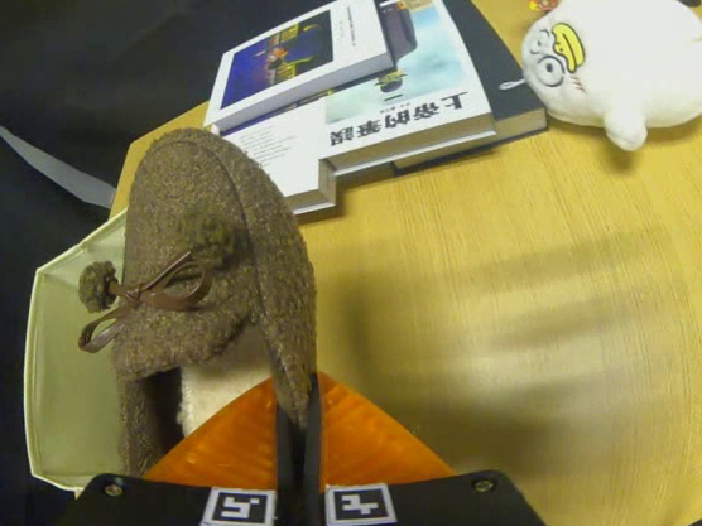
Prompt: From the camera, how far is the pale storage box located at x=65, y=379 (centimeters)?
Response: 34.5 cm

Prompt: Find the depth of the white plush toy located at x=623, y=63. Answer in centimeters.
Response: 23.8 cm

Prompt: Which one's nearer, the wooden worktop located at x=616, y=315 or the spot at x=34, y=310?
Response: The wooden worktop located at x=616, y=315

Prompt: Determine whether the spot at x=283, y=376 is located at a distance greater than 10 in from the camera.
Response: No

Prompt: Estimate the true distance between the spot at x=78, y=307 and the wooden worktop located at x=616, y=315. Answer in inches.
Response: 21.0 in

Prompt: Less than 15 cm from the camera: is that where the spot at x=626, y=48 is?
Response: No

